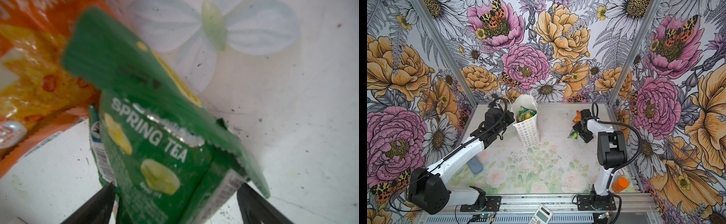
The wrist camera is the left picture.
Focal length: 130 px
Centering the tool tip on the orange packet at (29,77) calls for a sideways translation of 3 in left.
